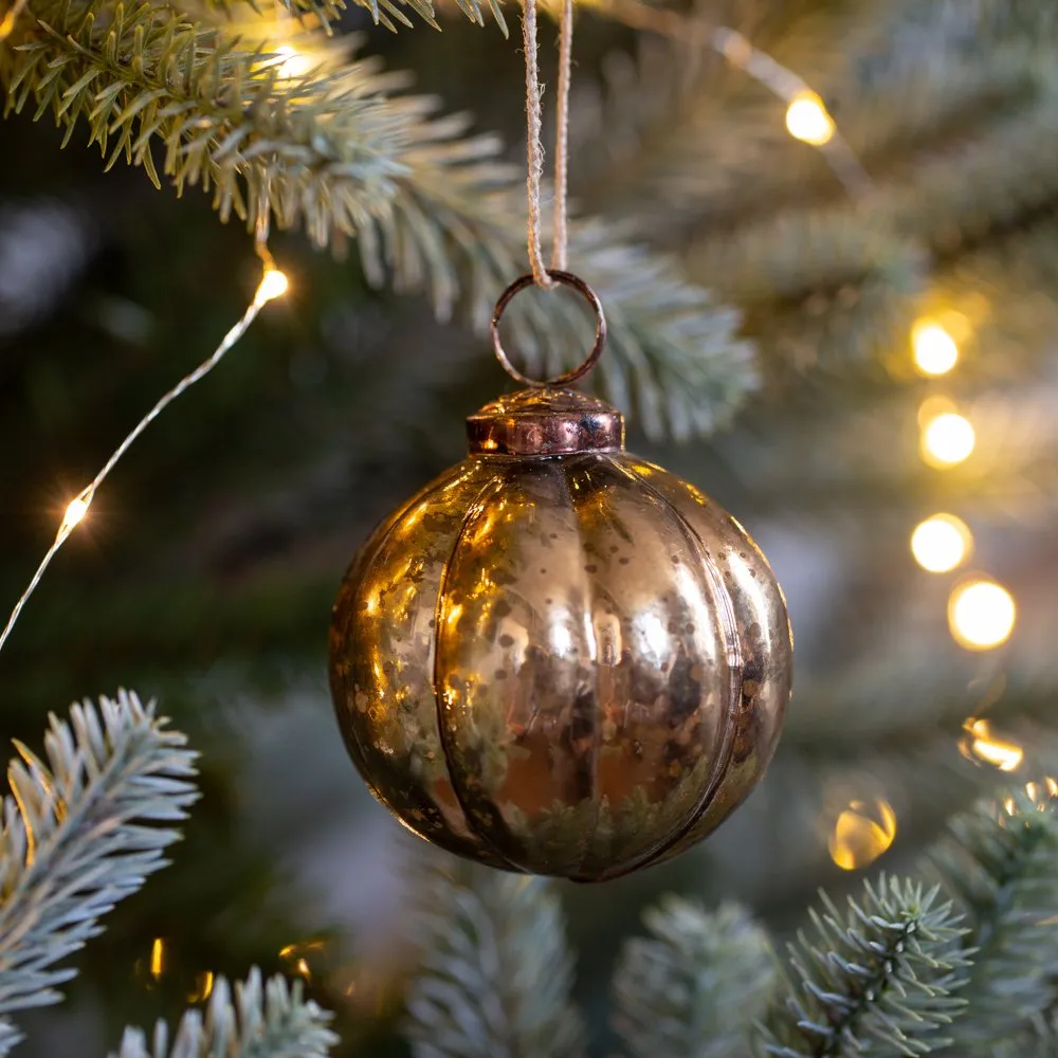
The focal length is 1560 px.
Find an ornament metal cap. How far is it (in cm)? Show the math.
Pixel: (547, 398)
Opposite edges: (539, 455), (562, 271)
Size in pixels = sqrt((562 - 539)^2 + (455 - 271)^2) = 185 px
Real size: about 3.1 cm
Distance = focal length * real size / size in pixels = 1560 * 3.1 / 185 = 26.1 cm
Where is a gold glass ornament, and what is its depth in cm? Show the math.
Pixel: (559, 645)
Opposite edges: (508, 290), (597, 878)
Size in pixels = sqrt((597 - 508)^2 + (878 - 290)^2) = 595 px
Real size: about 9.3 cm
Distance = focal length * real size / size in pixels = 1560 * 9.3 / 595 = 24.4 cm
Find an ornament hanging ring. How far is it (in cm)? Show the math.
Pixel: (584, 294)
Opposite edges: (496, 357), (601, 302)
Size in pixels = sqrt((601 - 496)^2 + (357 - 302)^2) = 119 px
Real size: about 2.0 cm
Distance = focal length * real size / size in pixels = 1560 * 2.0 / 119 = 26.2 cm
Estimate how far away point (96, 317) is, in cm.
37.2
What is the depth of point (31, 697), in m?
0.332
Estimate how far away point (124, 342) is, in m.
0.368
